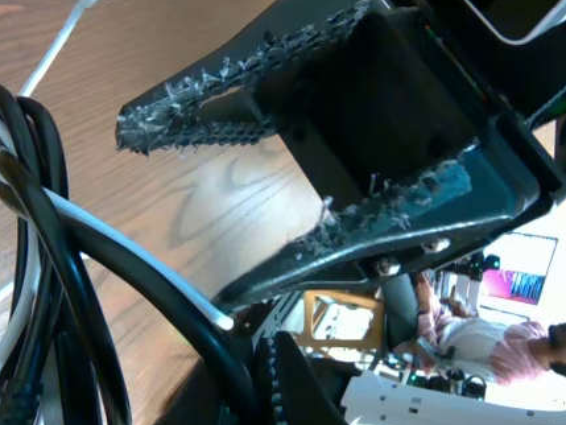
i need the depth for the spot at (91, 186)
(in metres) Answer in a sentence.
The spot at (91, 186) lies at roughly 0.307 meters from the camera.
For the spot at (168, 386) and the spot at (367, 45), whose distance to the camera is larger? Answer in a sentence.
Depth comparison of the spot at (168, 386) and the spot at (367, 45): the farther is the spot at (168, 386).
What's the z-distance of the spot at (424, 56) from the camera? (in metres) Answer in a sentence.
The estimated depth of the spot at (424, 56) from the camera is 0.124 meters.
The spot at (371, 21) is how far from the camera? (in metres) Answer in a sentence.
From the viewpoint of this photo, the spot at (371, 21) is 0.128 meters away.
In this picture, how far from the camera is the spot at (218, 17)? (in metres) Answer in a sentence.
From the lens, the spot at (218, 17) is about 0.404 meters away.
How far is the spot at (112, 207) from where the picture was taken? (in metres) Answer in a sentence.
From the lens, the spot at (112, 207) is about 0.328 meters away.
